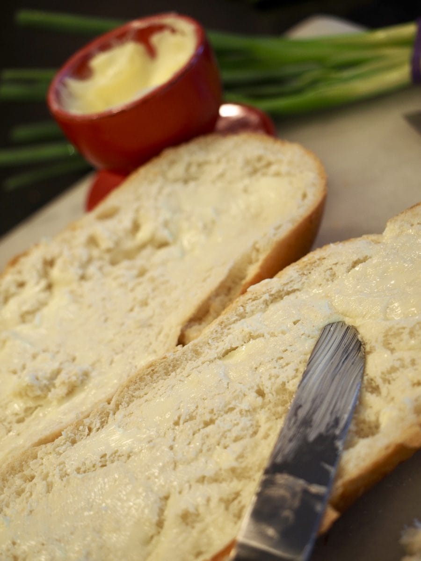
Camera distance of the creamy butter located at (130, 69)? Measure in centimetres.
36.2 cm
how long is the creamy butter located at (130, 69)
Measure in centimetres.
7.1 cm
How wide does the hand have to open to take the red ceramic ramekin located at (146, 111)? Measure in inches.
3.0 in
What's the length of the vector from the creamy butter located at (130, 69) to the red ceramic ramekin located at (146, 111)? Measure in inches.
1.2 in
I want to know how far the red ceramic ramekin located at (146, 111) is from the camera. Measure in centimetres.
34.3 cm
